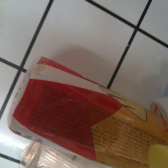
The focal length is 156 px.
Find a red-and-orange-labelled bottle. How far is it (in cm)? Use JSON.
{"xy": [88, 130], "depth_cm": 11.4}
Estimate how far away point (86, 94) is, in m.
0.111
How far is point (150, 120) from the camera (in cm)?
13.4
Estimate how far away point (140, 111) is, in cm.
13.4
